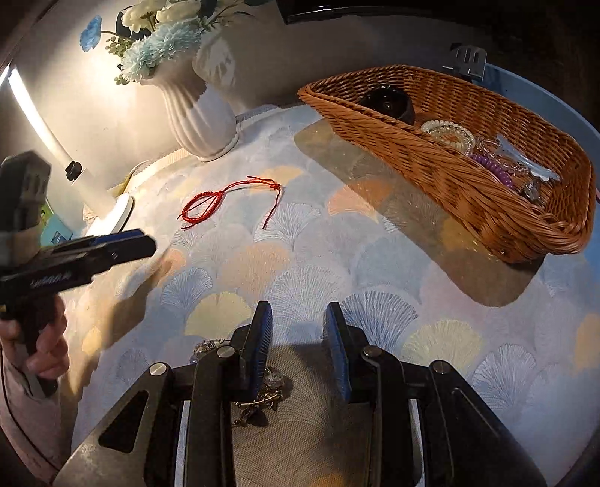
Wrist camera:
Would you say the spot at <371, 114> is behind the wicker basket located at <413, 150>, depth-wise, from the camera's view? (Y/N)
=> Y
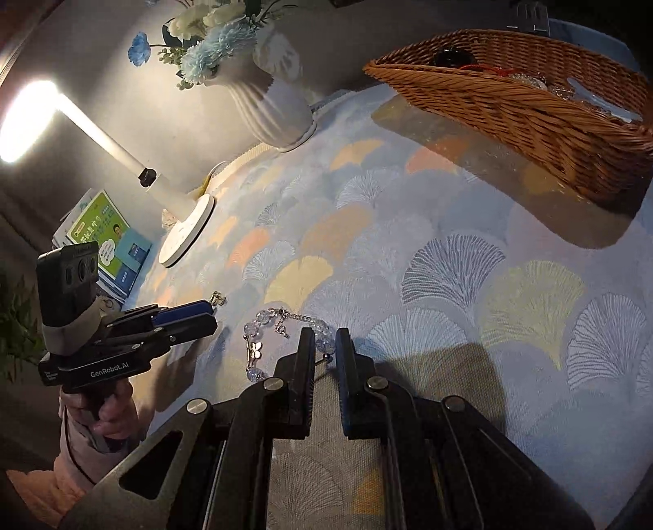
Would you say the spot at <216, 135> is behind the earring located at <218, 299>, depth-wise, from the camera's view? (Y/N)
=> Y
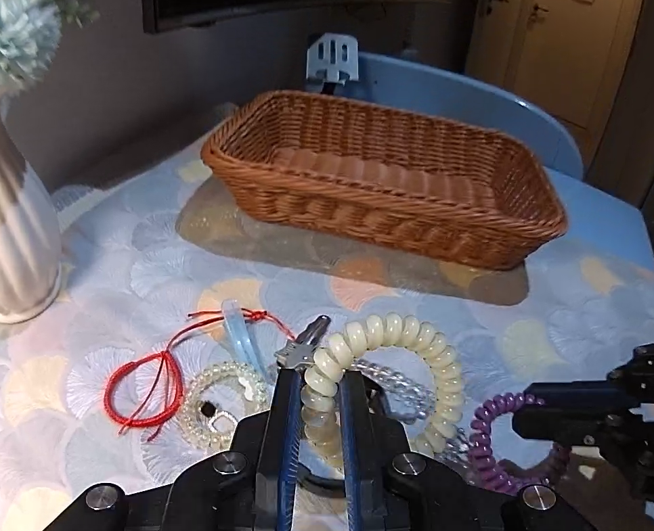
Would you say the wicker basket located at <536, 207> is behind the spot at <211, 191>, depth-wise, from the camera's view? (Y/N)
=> N
